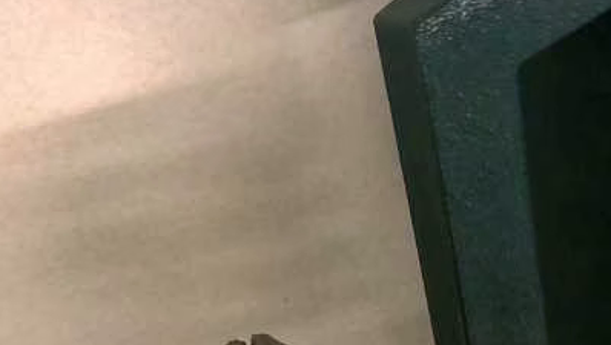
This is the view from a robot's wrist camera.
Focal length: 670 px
Measure the spot at pixel (307, 158) to the point @ (479, 262), straight line. Measure in cm. Just the number.
=> 8.8
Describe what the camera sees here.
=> A plain beige surface fills most of the view, brighter toward the upper left and crossed by soft shadows. A dark, angular object with a textured blue-grey face takes up the right side. A small brown tip pokes in at the bottom edge.
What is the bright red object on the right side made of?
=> It isn't red; it's dark, nearly black.
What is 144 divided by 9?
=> 16
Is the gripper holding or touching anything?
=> I can't see the gripper clearly enough here to tell whether it is holding or touching anything.
